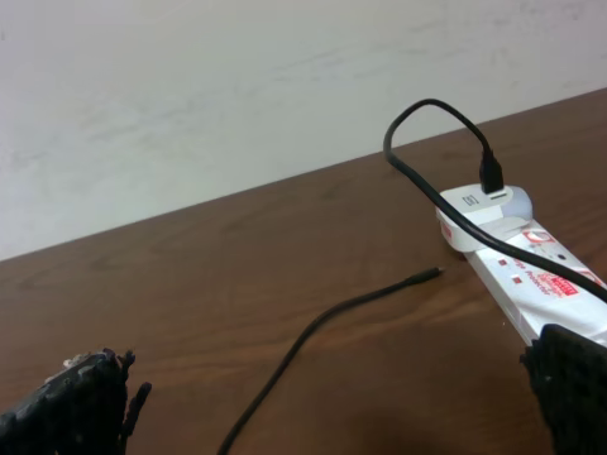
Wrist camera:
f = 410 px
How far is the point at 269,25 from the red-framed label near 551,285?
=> Close to 43.0 cm.
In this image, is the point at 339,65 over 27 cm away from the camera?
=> Yes.
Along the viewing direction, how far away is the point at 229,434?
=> About 27.8 cm from the camera.
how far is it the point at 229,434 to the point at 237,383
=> The distance is about 4.1 cm.
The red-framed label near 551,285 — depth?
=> Depth: 27.3 cm.
